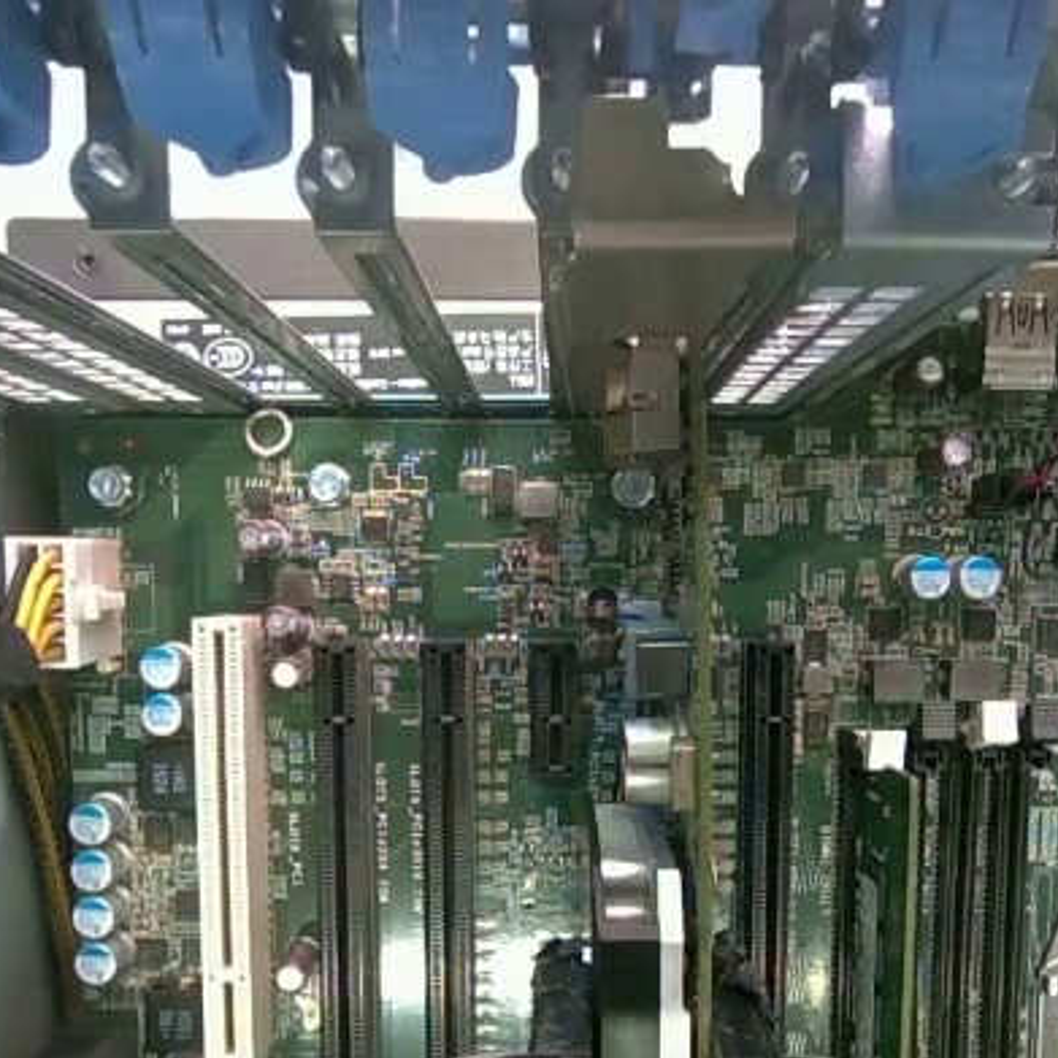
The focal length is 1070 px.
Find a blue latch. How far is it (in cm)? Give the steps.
Pixel: (442, 79)
Edge pixels: (366, 90), (515, 90)
Apparent size = 515 - 366 = 149 px
Physical size ≈ 1.2 cm
Depth = focal length × physical size / apparent size = 1070 × 1.2 / 149 = 8.6 cm
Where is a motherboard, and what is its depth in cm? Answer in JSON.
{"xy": [458, 545], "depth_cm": 20.6}
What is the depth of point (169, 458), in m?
0.203
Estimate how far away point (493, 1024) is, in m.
0.213
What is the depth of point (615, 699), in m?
0.208
